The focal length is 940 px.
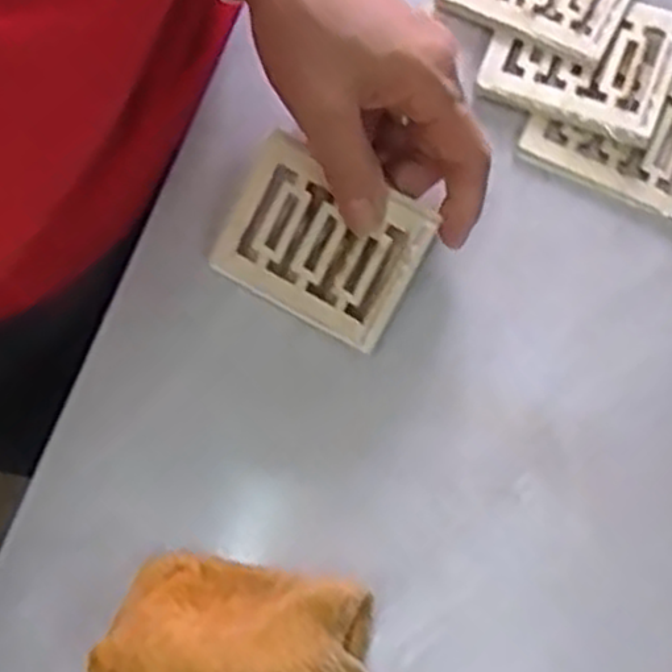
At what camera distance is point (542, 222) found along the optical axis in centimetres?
39.5

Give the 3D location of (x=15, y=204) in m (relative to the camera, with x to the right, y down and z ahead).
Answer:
(-0.103, -0.043, 0.315)

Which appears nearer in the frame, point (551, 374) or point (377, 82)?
point (377, 82)

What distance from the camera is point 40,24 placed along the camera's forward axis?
0.903ft

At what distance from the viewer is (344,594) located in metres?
0.369

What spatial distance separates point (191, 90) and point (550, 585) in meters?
0.255

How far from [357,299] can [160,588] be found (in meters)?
0.135

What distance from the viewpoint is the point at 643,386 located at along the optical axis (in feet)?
1.270

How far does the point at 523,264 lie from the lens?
394mm

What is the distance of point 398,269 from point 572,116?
0.103 m

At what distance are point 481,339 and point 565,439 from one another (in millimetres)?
54

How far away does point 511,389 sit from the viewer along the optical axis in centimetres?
38.9

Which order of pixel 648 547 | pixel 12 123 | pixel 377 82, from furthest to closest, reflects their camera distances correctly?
pixel 648 547 > pixel 377 82 > pixel 12 123

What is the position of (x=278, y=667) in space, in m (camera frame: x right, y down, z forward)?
(-0.020, 0.122, 0.361)

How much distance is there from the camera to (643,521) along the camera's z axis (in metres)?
0.376

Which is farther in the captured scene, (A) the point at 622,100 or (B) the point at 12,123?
(A) the point at 622,100

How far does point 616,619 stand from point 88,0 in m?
0.296

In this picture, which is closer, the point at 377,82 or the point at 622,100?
the point at 377,82

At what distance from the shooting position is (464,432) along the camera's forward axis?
1.279 ft

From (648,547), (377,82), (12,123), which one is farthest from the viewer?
(648,547)

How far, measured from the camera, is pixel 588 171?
39.5 centimetres

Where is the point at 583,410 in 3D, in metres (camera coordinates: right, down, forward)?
(0.104, 0.031, 0.387)

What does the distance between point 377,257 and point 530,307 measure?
0.069 metres
